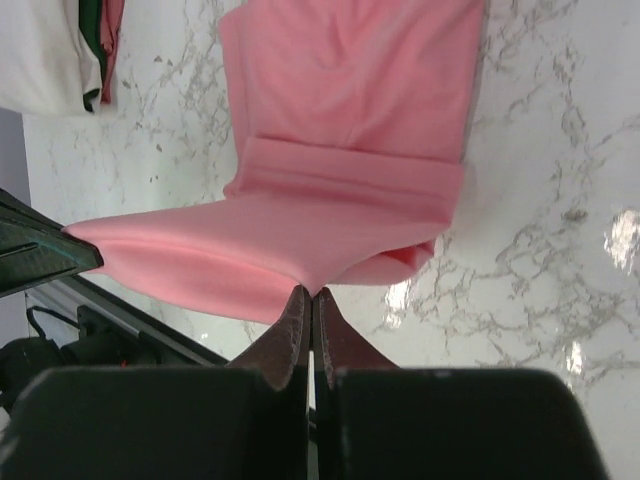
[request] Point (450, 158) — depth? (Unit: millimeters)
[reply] 258
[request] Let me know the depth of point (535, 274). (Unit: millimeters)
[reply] 248
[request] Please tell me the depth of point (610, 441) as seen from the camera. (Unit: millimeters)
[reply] 241
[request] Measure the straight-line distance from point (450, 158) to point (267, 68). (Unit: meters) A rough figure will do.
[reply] 0.16
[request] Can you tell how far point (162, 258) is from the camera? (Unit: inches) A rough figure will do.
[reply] 9
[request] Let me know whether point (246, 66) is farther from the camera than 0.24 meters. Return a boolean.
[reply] true
